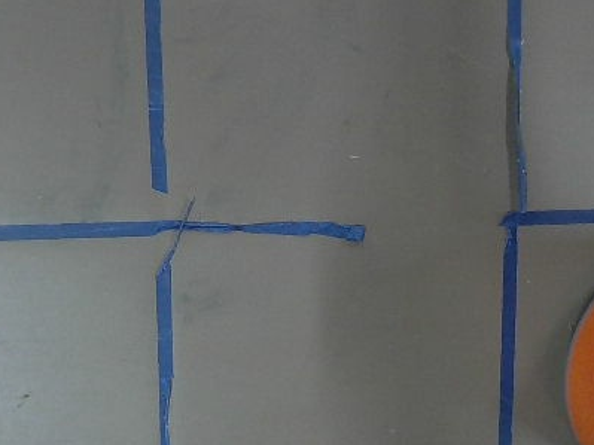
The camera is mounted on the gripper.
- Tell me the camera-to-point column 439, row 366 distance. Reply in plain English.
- The depth is 480 millimetres.
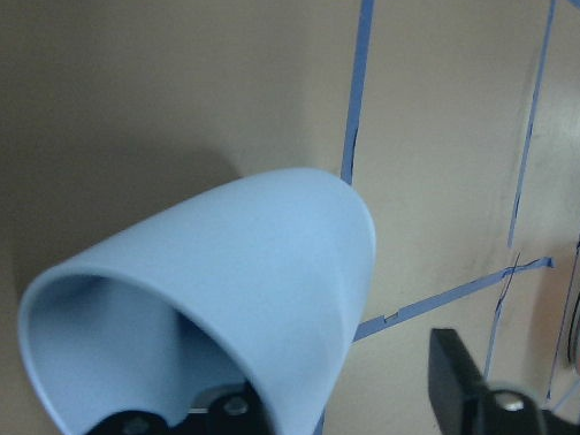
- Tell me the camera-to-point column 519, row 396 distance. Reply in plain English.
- The depth is 108 millimetres.
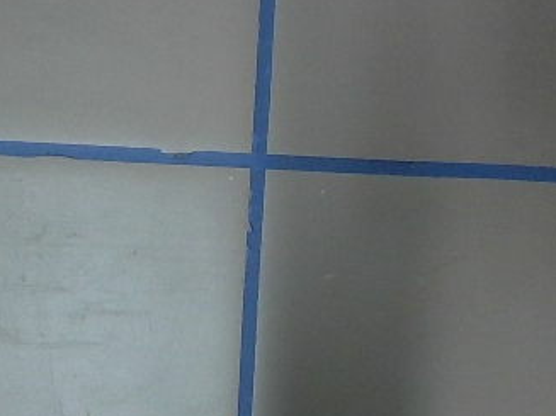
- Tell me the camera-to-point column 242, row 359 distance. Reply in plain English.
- The depth is 526 millimetres.
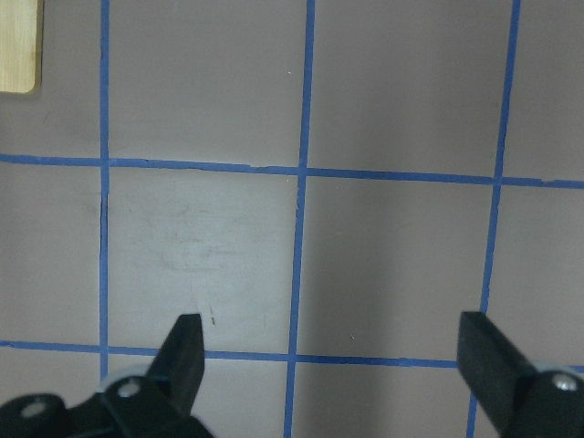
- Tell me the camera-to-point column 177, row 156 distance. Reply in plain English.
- The depth is 511 millimetres.
